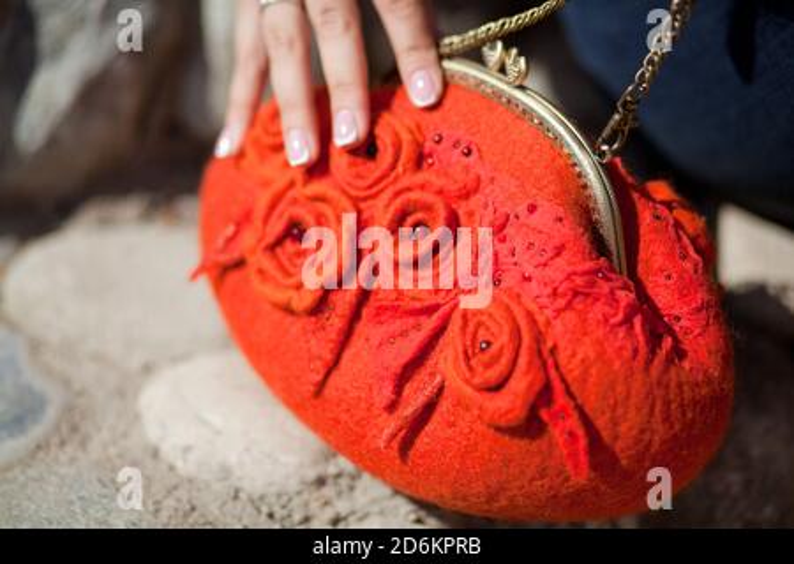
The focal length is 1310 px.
The spot at pixel (501, 145) to the rock located at (228, 427), how far (cm)? Answer: 18.7 cm
What's the distance to the rock located at (228, 427) from the camera position (cm)? Answer: 60.1 cm
From this vantage point, how far off is the spot at pixel (501, 145) (cm)? Answer: 52.5 cm
How far apart, point to point, are the spot at pixel (406, 293) and the spot at pixel (487, 173) (cm)? Answer: 5.8 cm
Distance of the spot at pixel (406, 293) from camera < 34 cm? Answer: no
Estimate how far from the lens the spot at pixel (487, 173) is. (Unit: cm) Answer: 52.2 cm
